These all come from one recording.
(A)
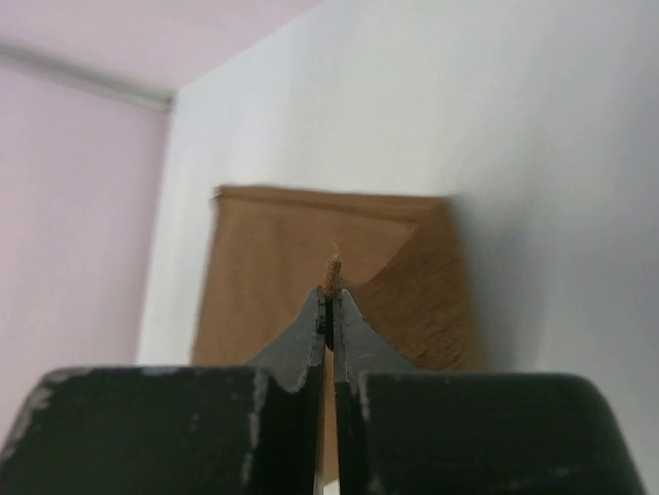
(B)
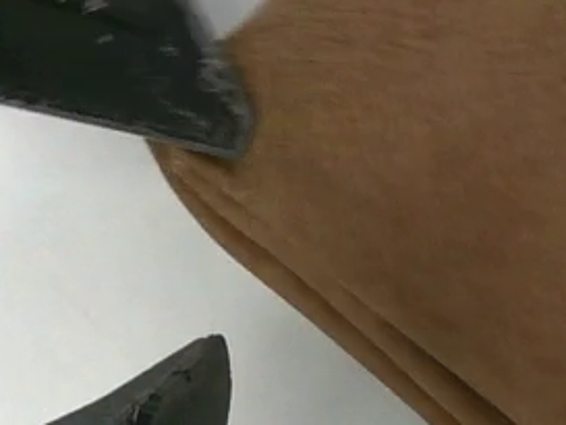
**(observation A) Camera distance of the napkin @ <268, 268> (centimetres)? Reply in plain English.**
36.1 cm from the camera.

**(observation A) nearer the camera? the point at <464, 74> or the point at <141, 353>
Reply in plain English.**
The point at <464, 74> is the nearer one.

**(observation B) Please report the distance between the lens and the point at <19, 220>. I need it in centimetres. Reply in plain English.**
Around 24.8 cm.

